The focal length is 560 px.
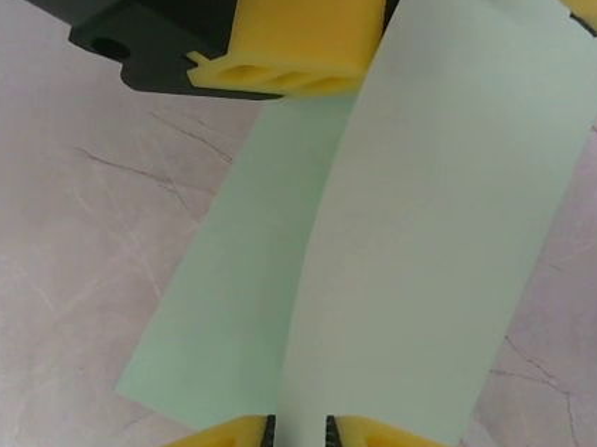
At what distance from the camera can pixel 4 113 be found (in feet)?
0.49

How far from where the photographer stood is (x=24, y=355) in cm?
14.2

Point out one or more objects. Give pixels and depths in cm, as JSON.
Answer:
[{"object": "paper", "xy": [443, 246], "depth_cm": 16.7}]

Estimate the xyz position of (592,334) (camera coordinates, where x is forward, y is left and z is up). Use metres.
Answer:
(0.173, -0.092, -0.035)

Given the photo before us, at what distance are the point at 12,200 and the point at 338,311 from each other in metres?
0.09

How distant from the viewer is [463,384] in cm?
16.3

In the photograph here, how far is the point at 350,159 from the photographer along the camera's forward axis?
6.37 inches

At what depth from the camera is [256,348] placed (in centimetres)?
15.3

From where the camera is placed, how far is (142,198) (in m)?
0.15

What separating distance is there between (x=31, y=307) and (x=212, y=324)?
4.7 cm

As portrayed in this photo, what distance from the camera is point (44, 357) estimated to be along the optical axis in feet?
0.47

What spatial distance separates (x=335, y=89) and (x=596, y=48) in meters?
0.11

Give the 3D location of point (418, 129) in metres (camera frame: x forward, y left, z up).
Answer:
(0.169, -0.036, 0.028)

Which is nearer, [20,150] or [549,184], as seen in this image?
[20,150]

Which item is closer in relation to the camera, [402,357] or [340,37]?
[340,37]

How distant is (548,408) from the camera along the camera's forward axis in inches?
6.59

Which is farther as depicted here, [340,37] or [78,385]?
[78,385]
